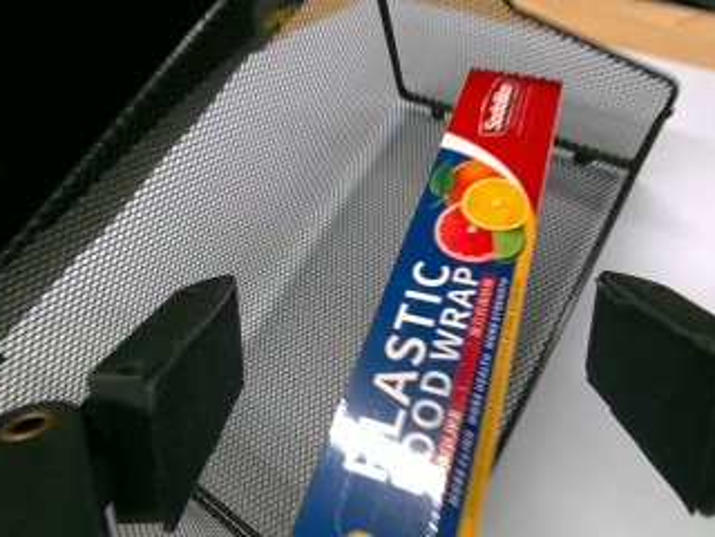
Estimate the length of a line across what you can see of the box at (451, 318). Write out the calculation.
Actual span ≈ 4.9 cm
Edge pixels: (385, 294), (513, 341)
Apparent span = sqrt((513 - 385)^2 + (341 - 294)^2) = 136 px
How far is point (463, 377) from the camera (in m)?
0.16
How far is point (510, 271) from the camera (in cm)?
18.7
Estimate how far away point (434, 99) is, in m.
0.34
